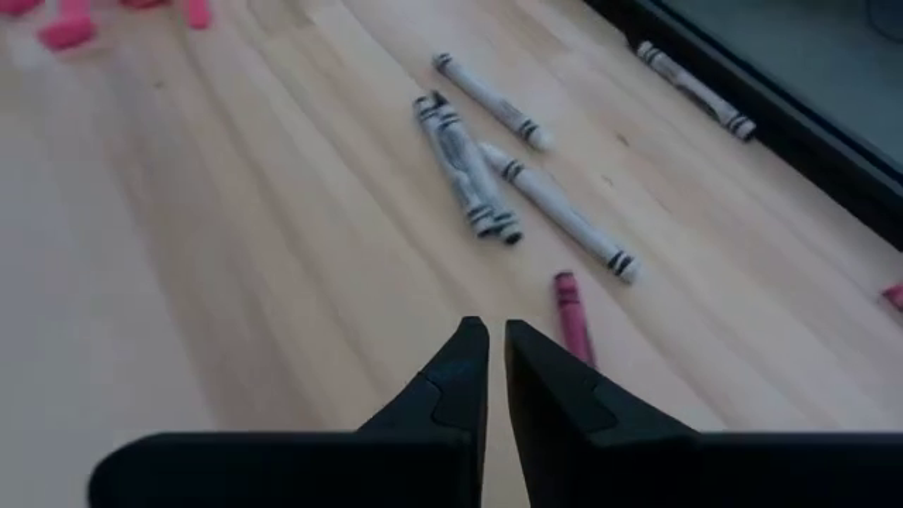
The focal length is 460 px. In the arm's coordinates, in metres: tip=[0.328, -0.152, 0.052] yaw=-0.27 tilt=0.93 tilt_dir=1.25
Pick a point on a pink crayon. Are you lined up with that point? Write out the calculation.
Pink crayon: at (572, 315)
Spot straight below the gripper: (475, 401)
Offset right in the image ≈ 0.037 m
Offset up in the image ≈ 0.032 m
Image right, in the arm's axes = (cos(yaw), sin(yaw)) = (cos(-0.27), sin(-0.27)) = (0.964, -0.267)
Image up, in the arm's axes = (-sin(yaw), cos(yaw)) = (0.267, 0.964)
Move = offset right × image right + offset up × image up = 0.037 × (0.964, -0.267) + 0.032 × (0.267, 0.964) = (0.044, 0.021) m
New position = tip + move = (0.328, -0.152) + (0.044, 0.021) = (0.372, -0.131) m
Distance to move = √(0.044² + 0.021²) = 0.049 m
Lined up (within 0.02 m)? 0.049 ≥ 0.02, so no
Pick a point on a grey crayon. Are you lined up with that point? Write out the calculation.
Grey crayon: at (538, 188)
Spot straight below the gripper: (475, 401)
Offset right in the image ≈ 0.028 m
Offset up in the image ≈ 0.090 m
Image right, in the arm's axes = (cos(yaw), sin(yaw)) = (cos(-0.27), sin(-0.27)) = (0.964, -0.267)
Image up, in the arm's axes = (-sin(yaw), cos(yaw)) = (0.267, 0.964)
Move = offset right × image right + offset up × image up = 0.028 × (0.964, -0.267) + 0.090 × (0.267, 0.964) = (0.051, 0.079) m
New position = tip + move = (0.328, -0.152) + (0.051, 0.079) = (0.379, -0.073) m
Distance to move = √(0.051² + 0.079²) = 0.094 m
Lined up (within 0.02 m)? 0.094 ≥ 0.02, so no
